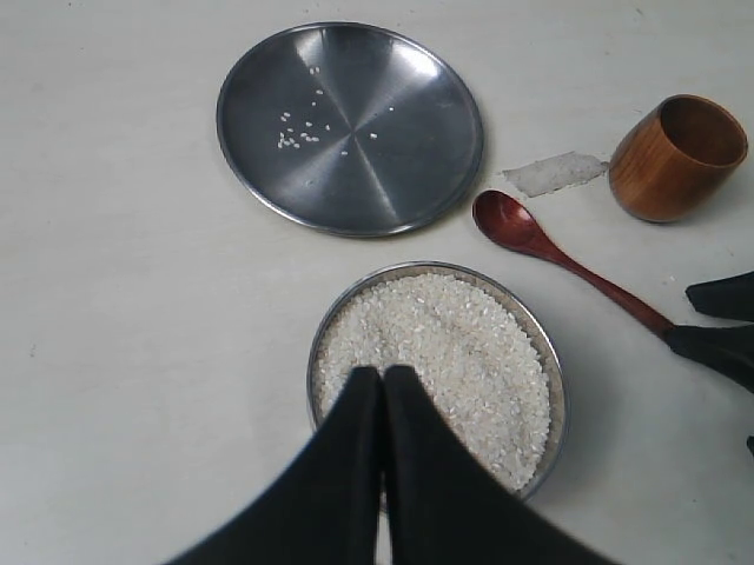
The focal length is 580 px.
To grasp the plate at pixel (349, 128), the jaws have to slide left.
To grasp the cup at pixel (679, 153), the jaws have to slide right.
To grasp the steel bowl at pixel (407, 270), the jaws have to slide right.
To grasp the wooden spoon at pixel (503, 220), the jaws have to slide right.
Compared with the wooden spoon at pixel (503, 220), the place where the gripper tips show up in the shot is lower.
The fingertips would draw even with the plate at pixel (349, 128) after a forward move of 35.5 cm.
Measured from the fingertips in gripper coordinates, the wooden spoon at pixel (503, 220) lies 9.4 cm right, 5.5 cm down and 31.3 cm forward.
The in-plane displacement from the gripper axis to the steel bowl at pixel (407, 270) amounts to 1.7 cm right and 5.3 cm down.
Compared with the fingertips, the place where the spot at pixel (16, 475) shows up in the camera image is lower.
